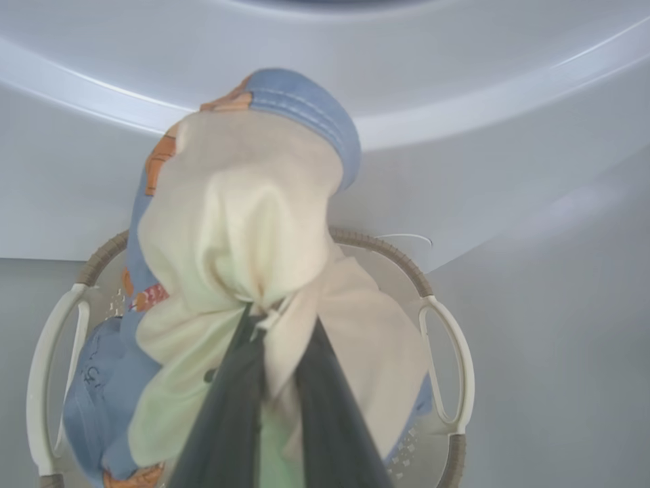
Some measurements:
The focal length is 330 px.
Range to pixel column 416, row 208? -> 29.0 cm
Range to pixel column 477, row 419? -> 42.6 cm
Range to pixel column 508, row 279? -> 54.2 cm
